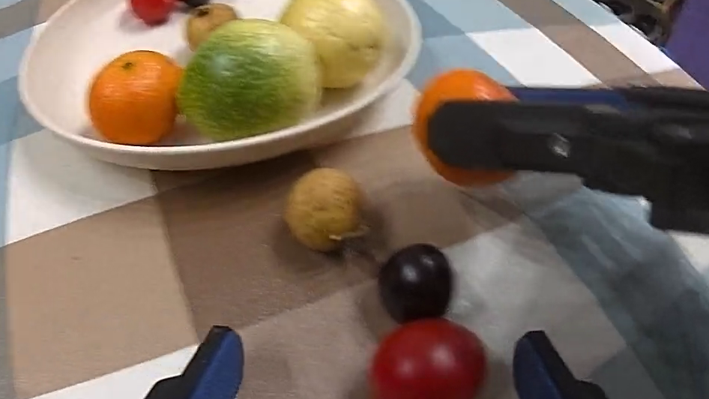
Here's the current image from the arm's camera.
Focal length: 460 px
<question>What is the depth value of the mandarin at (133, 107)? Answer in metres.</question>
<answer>Approx. 0.190 m.</answer>
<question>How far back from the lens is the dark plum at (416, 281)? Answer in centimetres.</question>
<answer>Approx. 16.0 cm.</answer>
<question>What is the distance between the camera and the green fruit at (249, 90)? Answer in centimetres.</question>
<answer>Approx. 18.5 cm.</answer>
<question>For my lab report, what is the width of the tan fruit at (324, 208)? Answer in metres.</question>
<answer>Approx. 0.033 m.</answer>
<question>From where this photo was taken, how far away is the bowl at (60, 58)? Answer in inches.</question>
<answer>Approx. 9.3 in.</answer>
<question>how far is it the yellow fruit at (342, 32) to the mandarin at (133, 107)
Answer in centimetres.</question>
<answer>Approx. 10.9 cm.</answer>
